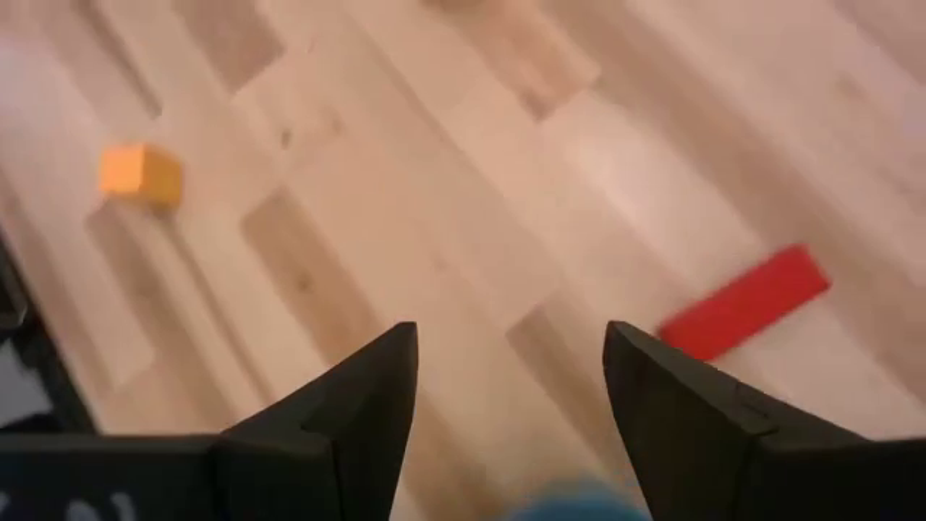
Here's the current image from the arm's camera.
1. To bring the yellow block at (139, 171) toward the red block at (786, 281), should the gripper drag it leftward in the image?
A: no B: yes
A: no
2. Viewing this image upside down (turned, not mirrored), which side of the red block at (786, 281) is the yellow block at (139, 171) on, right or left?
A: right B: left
A: right
